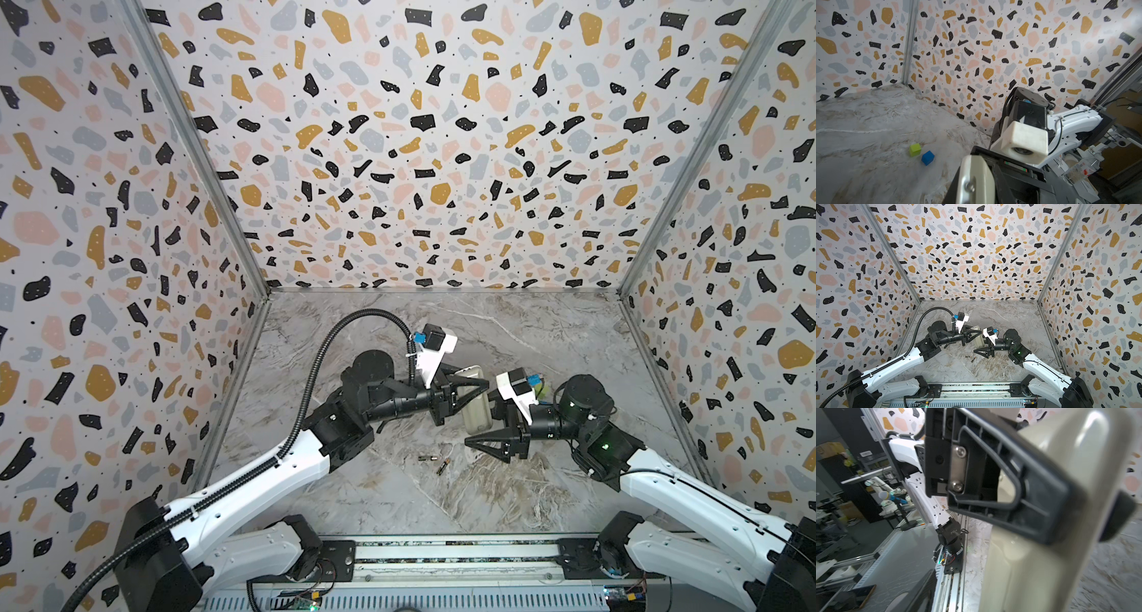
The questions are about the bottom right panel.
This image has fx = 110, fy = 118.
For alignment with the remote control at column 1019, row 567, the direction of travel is right.
